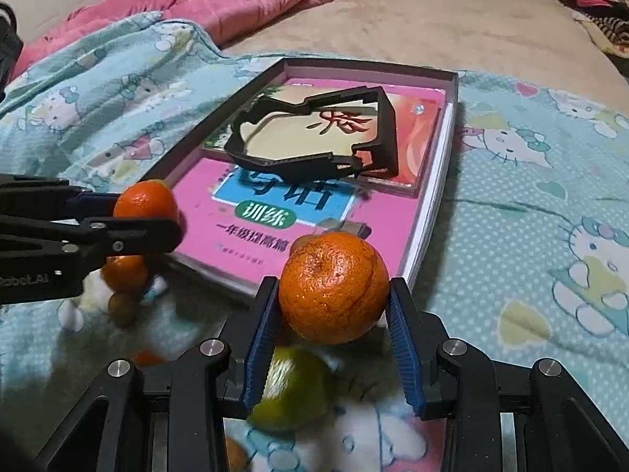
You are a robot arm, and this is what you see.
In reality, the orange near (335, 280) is 4.0 cm wide.
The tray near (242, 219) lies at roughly 23.7 cm from the camera.
